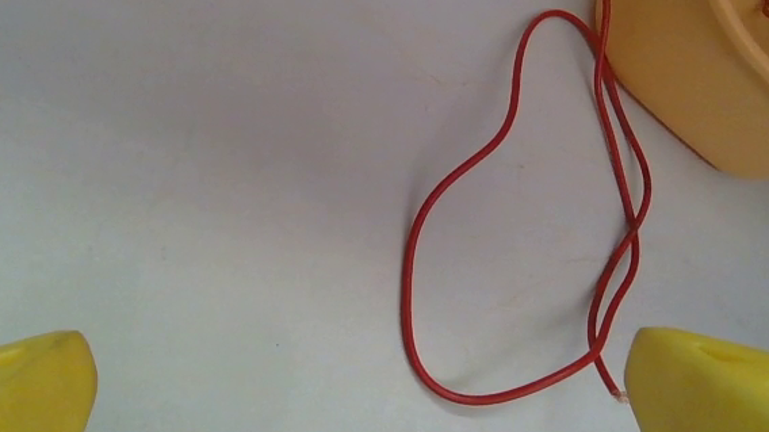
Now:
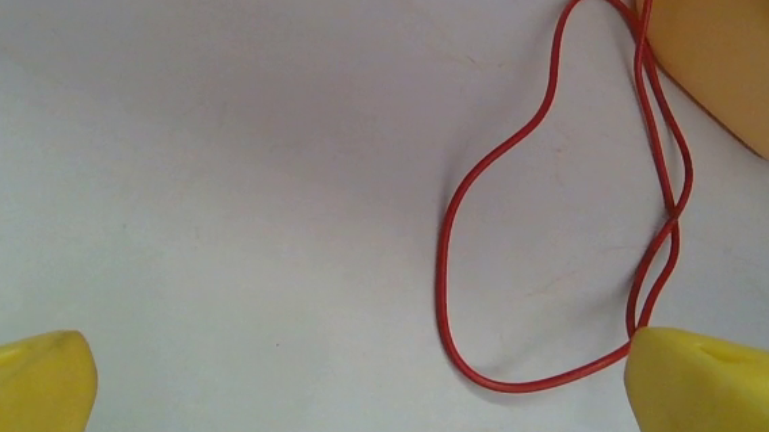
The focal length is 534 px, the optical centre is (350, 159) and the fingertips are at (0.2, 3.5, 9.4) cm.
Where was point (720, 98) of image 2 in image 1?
[676, 113]
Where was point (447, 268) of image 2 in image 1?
[412, 283]
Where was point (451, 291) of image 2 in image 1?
[416, 305]
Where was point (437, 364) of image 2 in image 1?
[403, 378]
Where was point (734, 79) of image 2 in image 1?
[687, 95]
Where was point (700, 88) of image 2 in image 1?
[658, 104]
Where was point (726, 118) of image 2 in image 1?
[682, 133]
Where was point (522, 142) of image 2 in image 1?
[485, 159]
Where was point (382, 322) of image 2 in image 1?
[348, 337]
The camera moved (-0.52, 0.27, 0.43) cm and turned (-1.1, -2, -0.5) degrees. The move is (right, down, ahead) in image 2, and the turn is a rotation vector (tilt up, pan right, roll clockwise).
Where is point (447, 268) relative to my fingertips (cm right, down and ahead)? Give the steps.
In image 1: (412, 283)
Lens distortion: small
Corrected for the turn = (412, 283) rotated by (1.1, 2, 0.5) degrees = (430, 273)
Parallax in x = 430 - 447 = -17 px
Pixels from centre = 430 - 350 = 80 px
Depth = (focal length * move right - pixels from centre * move ahead) / parallax = (534 * (-0.52) - 80 * 0.43) / (-17) = (-277.68 - 34.4) / (-17) = -312.08 / (-17) = 18.4 cm
Right of the camera = (x - centre x) * depth / focal length = (447 - 350) * 18.4 / 534 = 3.3 cm
Down from the camera = (y - centre y) * depth / focal length = (268 - 159) * 18.4 / 534 = 3.8 cm
Offset = (right, down, depth) - fingertips = (3.3, 3.8, 18.4) - (0.2, 3.5, 9.4) = (3.1, 0.3, 9.0) cm
Between the fingers? no
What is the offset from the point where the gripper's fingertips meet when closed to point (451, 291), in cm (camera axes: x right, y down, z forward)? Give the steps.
In image 1: (416, 305)
Lens distortion: small
Corrected for the turn = (416, 305) rotated by (1.1, 2, 0.5) degrees = (433, 295)
Parallax in x = 433 - 451 = -18 px
Pixels from centre = 433 - 350 = 83 px
Depth = (focal length * move right - pixels from centre * move ahead) / parallax = (534 * (-0.52) - 83 * 0.43) / (-18) = (-277.68 - 35.69) / (-18) = -313.37 / (-18) = 17.4 cm
Right of the camera = (x - centre x) * depth / focal length = (451 - 350) * 17.4 / 534 = 3.3 cm
Down from the camera = (y - centre y) * depth / focal length = (291 - 159) * 17.4 / 534 = 4.3 cm
Offset = (right, down, depth) - fingertips = (3.3, 4.3, 17.4) - (0.2, 3.5, 9.4) = (3.1, 0.8, 8.0) cm
Between the fingers? no
